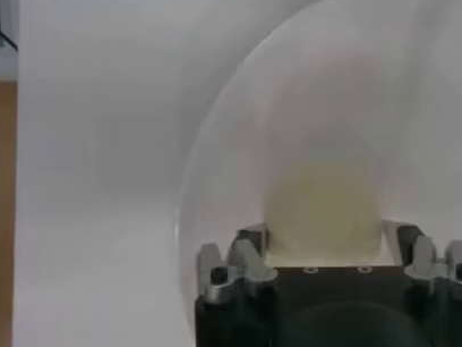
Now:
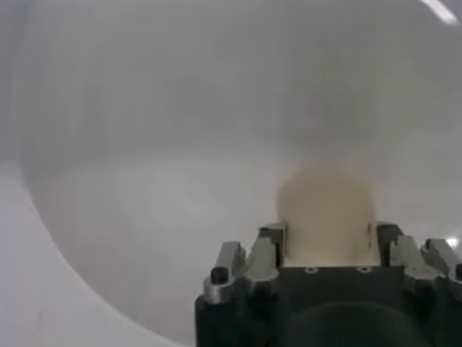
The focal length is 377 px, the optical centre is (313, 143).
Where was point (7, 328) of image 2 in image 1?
out of view
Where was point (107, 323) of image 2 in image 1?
out of view
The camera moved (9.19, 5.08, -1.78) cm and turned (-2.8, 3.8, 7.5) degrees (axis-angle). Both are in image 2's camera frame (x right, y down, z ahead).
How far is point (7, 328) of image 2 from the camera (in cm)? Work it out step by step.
In image 1: out of view, so can't triangulate
Depth by eye ≈ 25.2 cm
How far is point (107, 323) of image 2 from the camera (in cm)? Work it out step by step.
In image 1: out of view, so can't triangulate
Depth by eye ≈ 26.5 cm
